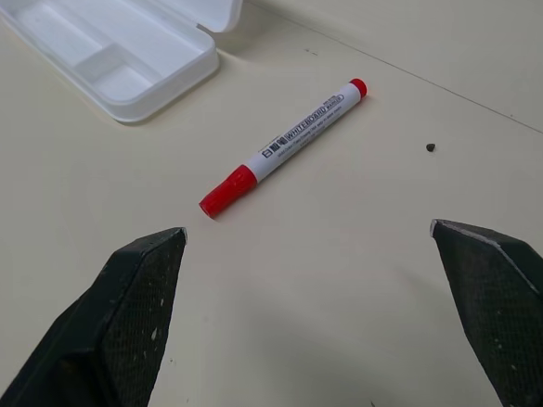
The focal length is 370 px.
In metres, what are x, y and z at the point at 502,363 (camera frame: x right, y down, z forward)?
(0.046, 0.032, 0.072)

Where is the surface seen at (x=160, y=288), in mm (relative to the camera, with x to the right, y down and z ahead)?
(-25, 19, 82)

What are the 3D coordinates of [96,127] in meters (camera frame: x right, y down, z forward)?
(-0.111, -0.048, 0.233)

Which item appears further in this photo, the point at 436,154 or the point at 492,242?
the point at 436,154

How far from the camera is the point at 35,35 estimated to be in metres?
0.283

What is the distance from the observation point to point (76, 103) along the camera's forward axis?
244 millimetres

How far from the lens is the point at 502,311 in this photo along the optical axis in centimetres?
7.1

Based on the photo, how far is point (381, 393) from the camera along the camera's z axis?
4.75 inches

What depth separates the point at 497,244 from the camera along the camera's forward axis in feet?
0.244

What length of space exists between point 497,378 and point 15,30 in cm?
37.4

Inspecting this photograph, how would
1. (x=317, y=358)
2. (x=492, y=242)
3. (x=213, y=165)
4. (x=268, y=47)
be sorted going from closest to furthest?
(x=492, y=242)
(x=317, y=358)
(x=213, y=165)
(x=268, y=47)

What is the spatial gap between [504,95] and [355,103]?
4.09 inches

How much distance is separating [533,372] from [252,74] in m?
0.234

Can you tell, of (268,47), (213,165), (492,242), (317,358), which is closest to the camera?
(492,242)

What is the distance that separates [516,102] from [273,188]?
0.571 ft

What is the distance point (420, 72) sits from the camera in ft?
0.832

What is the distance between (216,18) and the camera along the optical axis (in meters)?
0.252

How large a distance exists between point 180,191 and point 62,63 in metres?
0.148

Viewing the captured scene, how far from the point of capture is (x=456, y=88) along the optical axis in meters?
0.244

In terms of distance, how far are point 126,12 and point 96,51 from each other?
0.163 ft

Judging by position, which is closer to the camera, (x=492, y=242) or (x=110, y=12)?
(x=492, y=242)

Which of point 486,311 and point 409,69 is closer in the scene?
point 486,311

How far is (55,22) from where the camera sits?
291 millimetres
